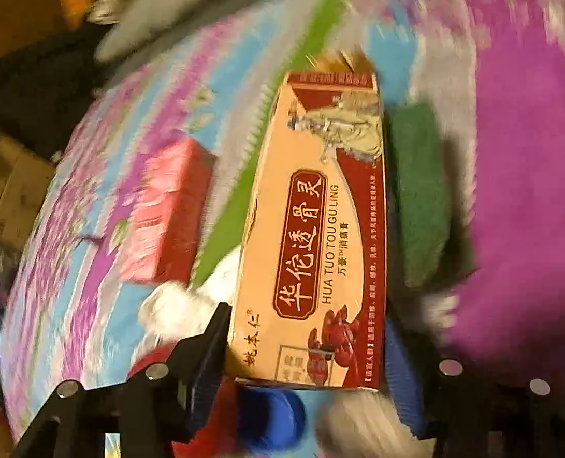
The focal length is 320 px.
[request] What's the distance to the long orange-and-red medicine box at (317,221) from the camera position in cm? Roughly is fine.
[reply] 12
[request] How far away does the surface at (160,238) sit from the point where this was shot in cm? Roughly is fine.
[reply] 25
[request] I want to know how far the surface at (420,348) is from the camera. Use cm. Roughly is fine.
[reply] 8
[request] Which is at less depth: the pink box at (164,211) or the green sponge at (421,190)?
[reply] green sponge
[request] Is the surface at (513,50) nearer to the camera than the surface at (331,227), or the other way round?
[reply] surface at (331,227)
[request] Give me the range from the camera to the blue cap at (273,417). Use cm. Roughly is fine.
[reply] 15
